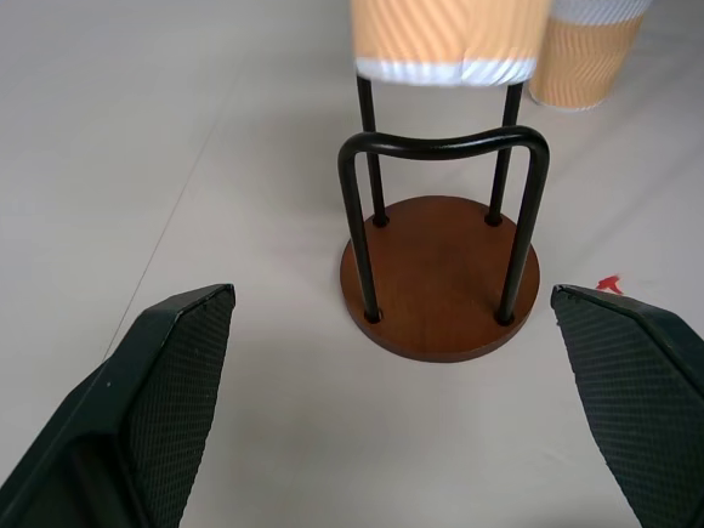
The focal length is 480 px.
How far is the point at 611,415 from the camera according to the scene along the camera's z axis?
0.084 meters

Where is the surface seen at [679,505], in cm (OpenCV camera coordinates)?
(4.6, 3.4, 6.7)

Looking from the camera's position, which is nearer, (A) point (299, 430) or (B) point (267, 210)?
(A) point (299, 430)

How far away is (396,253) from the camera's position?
0.272 m

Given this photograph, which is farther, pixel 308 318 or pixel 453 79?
pixel 308 318

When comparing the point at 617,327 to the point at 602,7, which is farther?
the point at 602,7

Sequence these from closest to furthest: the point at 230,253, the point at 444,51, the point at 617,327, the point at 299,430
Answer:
the point at 617,327 < the point at 444,51 < the point at 299,430 < the point at 230,253

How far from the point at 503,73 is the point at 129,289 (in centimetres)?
24.8

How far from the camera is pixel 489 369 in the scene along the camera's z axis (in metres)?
0.234

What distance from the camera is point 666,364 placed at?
0.069 meters

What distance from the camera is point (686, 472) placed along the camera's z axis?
6.6 centimetres

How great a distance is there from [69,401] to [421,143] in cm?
12.3

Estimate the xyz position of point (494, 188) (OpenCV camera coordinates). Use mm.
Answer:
(75, -40, 252)

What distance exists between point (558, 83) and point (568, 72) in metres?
0.011

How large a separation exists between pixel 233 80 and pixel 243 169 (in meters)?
0.120

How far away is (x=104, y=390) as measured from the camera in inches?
2.46

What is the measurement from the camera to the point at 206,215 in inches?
12.59

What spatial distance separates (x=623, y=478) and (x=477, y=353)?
0.156 meters

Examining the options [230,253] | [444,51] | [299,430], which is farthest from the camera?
[230,253]

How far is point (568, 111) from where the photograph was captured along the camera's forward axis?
1.102ft

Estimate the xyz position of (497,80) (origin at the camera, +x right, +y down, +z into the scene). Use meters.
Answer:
(0.042, -0.054, 0.140)

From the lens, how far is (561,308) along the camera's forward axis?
0.332ft

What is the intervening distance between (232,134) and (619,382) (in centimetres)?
34.1
